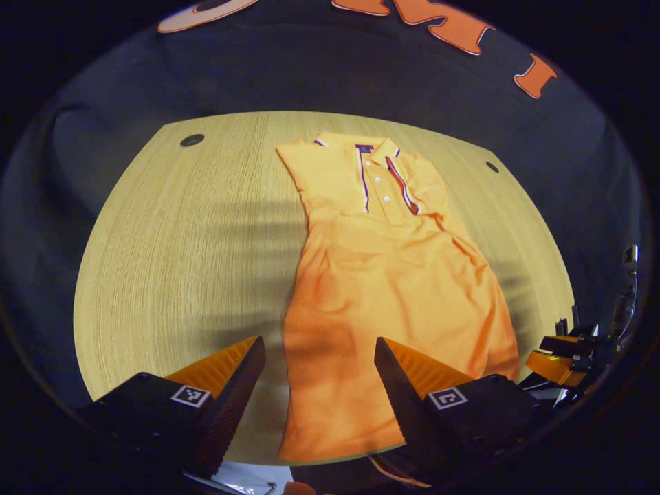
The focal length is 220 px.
* **the spot at pixel (271, 228) to the spot at pixel (172, 332) depth separation (centimeters):** 9.3
* **Euclidean the wooden table at (190, 261)–the spot at pixel (172, 332) (centimeters):** 10.3
* **the orange polo shirt at (396, 289) observed depth (centimeters):** 25.9
